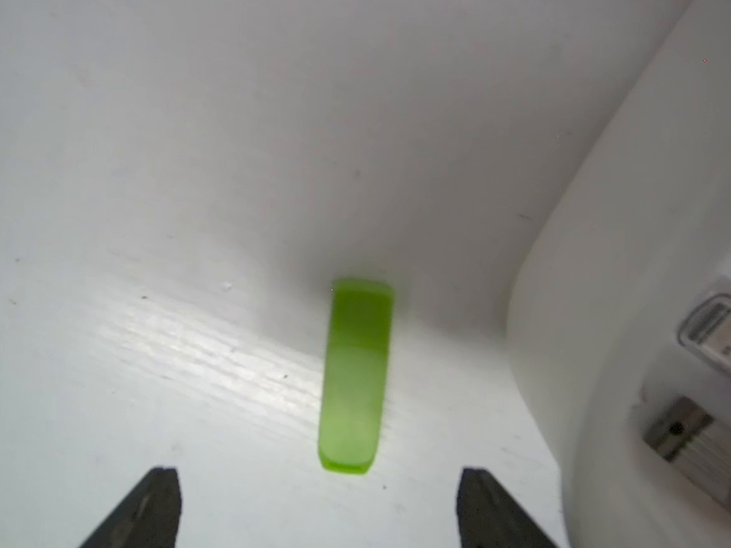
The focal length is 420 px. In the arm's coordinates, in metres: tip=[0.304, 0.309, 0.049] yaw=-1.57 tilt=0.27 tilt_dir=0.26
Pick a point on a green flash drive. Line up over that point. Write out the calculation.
Green flash drive: pixel (359, 325)
Where the gripper would land: (315, 409)
Offset right in the image ≈ 0.012 m
Offset up in the image ≈ 0.025 m
Image right, in the arm's axes = (cos(yaw), sin(yaw)) = (cos(-1.57), sin(-1.57)) = (0.001, -1.000)
Image up, in the arm's axes = (-sin(yaw), cos(yaw)) = (1.000, 0.001)
Move = offset right × image right + offset up × image up = 0.012 × (0.001, -1.000) + 0.025 × (1.000, 0.001) = (0.025, -0.012) m
Target = tip + move = (0.304, 0.309) + (0.025, -0.012) = (0.329, 0.297) m
Length of the move = √(0.025² + (-0.012)²) = 0.028 m
Lined up before the move (within 0.02 m)? 0.028 ≥ 0.02, so no
